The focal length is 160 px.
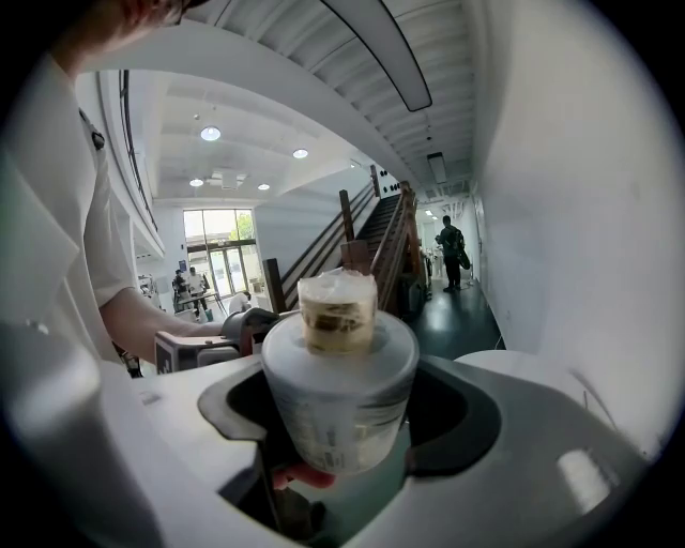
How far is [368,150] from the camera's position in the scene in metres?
1.59

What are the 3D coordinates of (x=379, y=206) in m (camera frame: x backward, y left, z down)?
(-4.745, -1.151, -2.100)

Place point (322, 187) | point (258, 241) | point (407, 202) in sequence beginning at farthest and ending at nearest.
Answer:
point (322, 187)
point (407, 202)
point (258, 241)

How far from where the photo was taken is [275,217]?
7.331ft

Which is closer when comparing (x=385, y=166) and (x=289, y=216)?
(x=385, y=166)

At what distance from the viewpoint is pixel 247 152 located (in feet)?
15.71

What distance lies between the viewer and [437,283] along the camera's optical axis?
4134 mm

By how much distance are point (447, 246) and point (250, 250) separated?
29.804 feet

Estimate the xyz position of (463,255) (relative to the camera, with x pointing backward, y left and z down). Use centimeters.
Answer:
(-314.6, -274.6, -41.4)

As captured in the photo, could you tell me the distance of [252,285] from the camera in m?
7.95

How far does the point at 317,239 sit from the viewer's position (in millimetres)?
2847

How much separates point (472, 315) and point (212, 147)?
329.37 inches

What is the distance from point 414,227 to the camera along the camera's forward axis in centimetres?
279.9

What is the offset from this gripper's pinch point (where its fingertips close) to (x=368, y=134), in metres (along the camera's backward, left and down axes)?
(-1.212, -0.271, -1.451)

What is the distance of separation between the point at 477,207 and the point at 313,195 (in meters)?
3.19

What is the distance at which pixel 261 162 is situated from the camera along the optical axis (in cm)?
566.4

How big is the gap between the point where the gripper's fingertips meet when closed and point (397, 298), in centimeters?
237.6

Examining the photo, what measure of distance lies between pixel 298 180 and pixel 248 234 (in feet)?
13.46

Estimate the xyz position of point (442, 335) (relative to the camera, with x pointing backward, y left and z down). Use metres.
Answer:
(-1.884, -1.337, 0.828)

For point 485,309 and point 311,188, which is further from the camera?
point 311,188

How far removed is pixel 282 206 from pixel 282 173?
646.6cm

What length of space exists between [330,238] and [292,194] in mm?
1062

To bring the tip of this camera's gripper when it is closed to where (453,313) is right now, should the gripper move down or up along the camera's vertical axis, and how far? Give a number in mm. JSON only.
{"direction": "down", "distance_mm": 614}

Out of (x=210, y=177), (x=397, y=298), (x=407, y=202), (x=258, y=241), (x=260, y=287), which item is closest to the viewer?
(x=258, y=241)

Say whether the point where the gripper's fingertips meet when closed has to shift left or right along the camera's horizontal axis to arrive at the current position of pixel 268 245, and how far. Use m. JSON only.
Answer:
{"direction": "left", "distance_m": 1.029}

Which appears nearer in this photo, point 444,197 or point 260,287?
point 444,197

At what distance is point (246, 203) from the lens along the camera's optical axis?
7.50m
